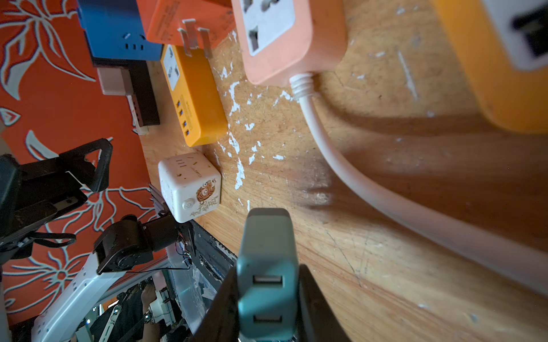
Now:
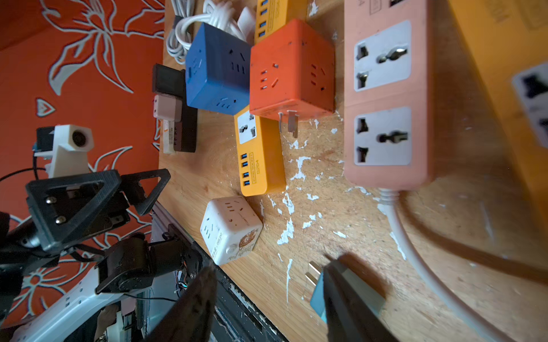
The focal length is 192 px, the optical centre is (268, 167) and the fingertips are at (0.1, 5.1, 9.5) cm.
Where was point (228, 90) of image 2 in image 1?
[121, 21]
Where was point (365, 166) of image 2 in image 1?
[259, 52]
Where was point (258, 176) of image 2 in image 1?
[191, 119]
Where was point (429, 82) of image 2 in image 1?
out of view
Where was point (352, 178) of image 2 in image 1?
[252, 76]
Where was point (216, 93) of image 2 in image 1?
[111, 28]
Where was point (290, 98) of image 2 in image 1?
out of view
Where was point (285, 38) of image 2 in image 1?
out of view
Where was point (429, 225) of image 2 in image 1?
[352, 109]
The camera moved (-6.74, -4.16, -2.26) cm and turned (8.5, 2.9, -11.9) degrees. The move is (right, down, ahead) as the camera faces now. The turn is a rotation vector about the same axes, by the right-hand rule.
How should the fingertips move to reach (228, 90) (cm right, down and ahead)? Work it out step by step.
Same point in image 1: (121, 21)
Lens distortion: small
Without the rotation = (121, 21) rotated by (-8.5, -2.9, 11.9) degrees = (150, 32)
Shift in x = 150 − 228 = -78 px
Pixels from centre = 150 − 268 = -118 px
Depth = (focal length × move right − pixels from centre × move ahead) ÷ shift = (192 × (-6.74) − (-118) × (-2.26)) ÷ (-78) = (-1294.08 − 266.68) ÷ (-78) = -1560.76 ÷ (-78) = 20.0 cm
Right of the camera ≈ -4.2 cm
Down from the camera ≈ -7.4 cm
From the fingertips = (right, down, depth) − fingertips = (-4.2, -7.4, 20.0) − (0.1, 5.1, 9.5) = (-4.3, -12.5, 10.5) cm
Would closing now pinch that exact spot? no
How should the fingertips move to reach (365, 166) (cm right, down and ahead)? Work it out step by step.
Same point in image 1: (259, 52)
Lens distortion: small
Without the rotation = (259, 52) rotated by (-8.5, -2.9, 11.9) degrees = (270, 87)
Shift in x = 270 − 365 = -95 px
Pixels from centre = 270 − 268 = 2 px
Depth = (focal length × move right − pixels from centre × move ahead) ÷ shift = (192 × (-6.74) − 2 × (-2.26)) ÷ (-95) = (-1294.08 − (-4.52)) ÷ (-95) = -1289.56 ÷ (-95) = 13.6 cm
Right of the camera = (x − centre x) × depth ÷ focal length = (365 − 268) × 13.6 ÷ 192 = 6.9 cm
Down from the camera = (y − centre y) × depth ÷ focal length = (166 − 167) × 13.6 ÷ 192 = -0.1 cm
From the fingertips = (right, down, depth) − fingertips = (6.9, -0.1, 13.6) − (0.1, 5.1, 9.5) = (6.8, -5.2, 4.1) cm
Would closing now pinch that exact spot? no
